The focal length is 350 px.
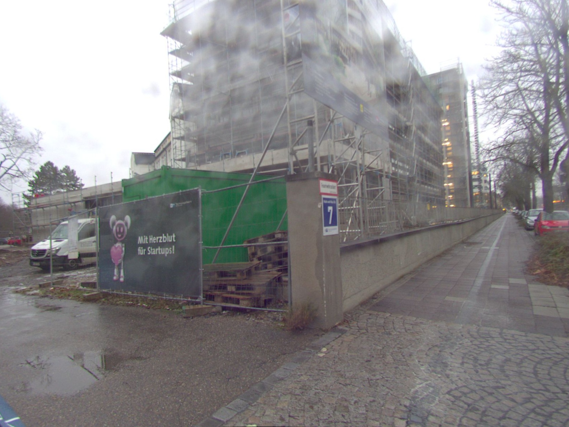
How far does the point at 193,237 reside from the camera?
5.79m

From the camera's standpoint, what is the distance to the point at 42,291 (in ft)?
30.3

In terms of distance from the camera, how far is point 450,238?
14183 millimetres

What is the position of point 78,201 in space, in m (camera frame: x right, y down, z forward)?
(-21.21, -1.16, 35.42)

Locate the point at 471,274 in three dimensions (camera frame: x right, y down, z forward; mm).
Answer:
(4179, 1329, 8200)

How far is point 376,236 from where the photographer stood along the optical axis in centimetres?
683

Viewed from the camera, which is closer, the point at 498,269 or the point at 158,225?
the point at 158,225

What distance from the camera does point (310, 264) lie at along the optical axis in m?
7.30

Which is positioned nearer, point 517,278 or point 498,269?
point 517,278

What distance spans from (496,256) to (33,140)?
28290 mm

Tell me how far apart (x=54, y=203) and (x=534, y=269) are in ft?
142

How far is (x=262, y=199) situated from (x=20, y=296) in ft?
22.0

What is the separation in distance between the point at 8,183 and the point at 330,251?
2500 centimetres

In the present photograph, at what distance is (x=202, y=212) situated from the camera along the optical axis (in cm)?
574

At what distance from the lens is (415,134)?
47879 mm

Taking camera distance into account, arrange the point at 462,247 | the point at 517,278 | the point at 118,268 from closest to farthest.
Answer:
the point at 118,268, the point at 517,278, the point at 462,247

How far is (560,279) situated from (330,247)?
18.0ft

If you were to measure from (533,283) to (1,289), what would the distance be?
13850 mm

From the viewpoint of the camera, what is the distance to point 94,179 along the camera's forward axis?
31597 millimetres

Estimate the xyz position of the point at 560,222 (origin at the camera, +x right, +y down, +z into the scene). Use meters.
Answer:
(13.85, 0.43, 18.69)

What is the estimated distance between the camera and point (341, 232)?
475 cm

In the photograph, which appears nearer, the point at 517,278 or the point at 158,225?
the point at 158,225

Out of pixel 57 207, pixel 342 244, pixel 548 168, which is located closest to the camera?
pixel 342 244
